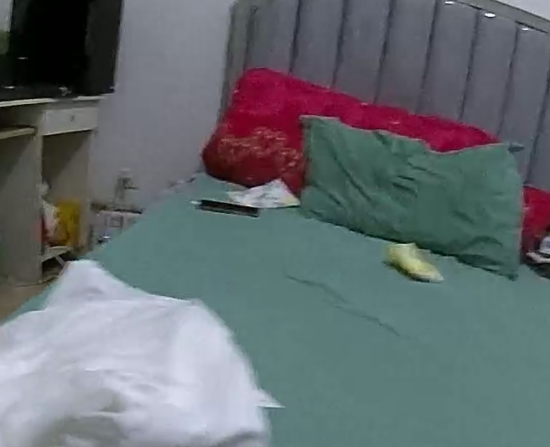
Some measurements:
* **point (x=494, y=5) range from camera:** 1.92m
* **distance from camera to point (x=366, y=380):** 0.66m
* **distance camera to point (x=14, y=10):** 1.88m
* **real distance point (x=70, y=258) to point (x=130, y=136):** 0.61m
